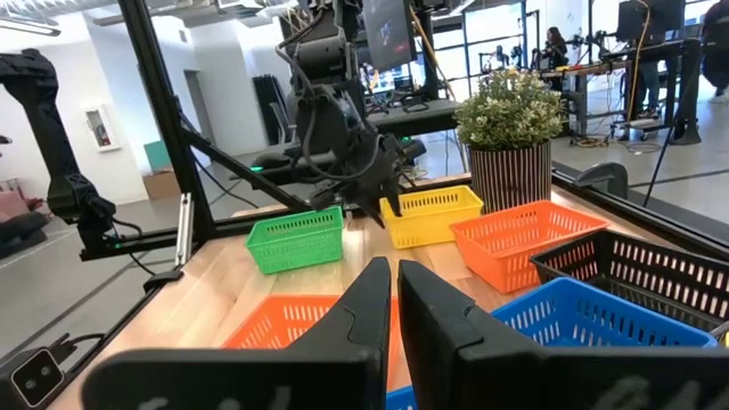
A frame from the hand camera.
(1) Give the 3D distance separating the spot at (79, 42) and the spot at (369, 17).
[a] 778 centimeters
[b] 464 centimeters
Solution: b
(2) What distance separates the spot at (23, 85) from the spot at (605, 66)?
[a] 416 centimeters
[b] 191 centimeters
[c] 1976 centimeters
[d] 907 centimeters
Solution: a
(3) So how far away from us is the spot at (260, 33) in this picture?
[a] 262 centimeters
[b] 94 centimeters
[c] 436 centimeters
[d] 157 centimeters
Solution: c
